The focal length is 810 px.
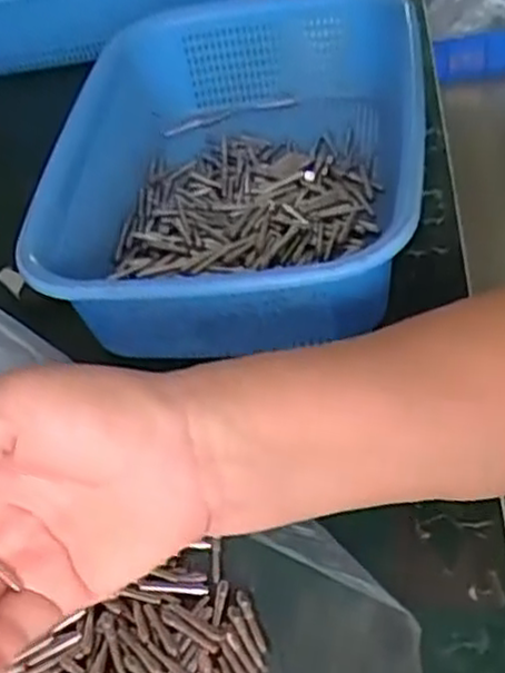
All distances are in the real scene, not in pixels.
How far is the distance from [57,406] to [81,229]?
247 mm

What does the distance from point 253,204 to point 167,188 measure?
7.3 cm

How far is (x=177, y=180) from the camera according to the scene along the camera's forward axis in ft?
1.846

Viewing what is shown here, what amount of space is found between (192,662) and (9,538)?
0.090m

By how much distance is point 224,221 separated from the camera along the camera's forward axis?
50.7cm

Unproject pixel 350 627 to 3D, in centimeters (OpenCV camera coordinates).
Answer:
(3.9, 11.7, 31.5)

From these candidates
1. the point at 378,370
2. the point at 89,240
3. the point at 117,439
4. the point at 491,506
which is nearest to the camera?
the point at 117,439

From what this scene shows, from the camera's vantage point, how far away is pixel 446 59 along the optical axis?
212.2 cm

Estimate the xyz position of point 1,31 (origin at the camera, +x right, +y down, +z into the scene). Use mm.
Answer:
(-206, -248, 706)

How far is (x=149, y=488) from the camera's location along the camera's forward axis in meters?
0.279

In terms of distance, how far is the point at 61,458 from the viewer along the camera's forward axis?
10.76 inches

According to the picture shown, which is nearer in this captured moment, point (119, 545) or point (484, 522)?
point (119, 545)

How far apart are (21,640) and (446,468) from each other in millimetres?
172

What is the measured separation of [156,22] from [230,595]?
1.384 ft

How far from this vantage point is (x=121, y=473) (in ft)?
0.903

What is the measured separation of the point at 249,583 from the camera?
34.4 centimetres

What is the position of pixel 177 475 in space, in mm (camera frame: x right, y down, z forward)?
(-26, 48, 279)

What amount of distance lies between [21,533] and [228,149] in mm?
354

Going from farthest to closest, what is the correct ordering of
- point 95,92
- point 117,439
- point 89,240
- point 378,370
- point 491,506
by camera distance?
point 95,92 > point 89,240 > point 491,506 > point 378,370 > point 117,439

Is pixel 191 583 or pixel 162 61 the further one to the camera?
pixel 162 61

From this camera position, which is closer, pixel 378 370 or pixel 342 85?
pixel 378 370

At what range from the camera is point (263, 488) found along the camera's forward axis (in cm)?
29.1

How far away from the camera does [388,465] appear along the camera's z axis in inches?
12.05
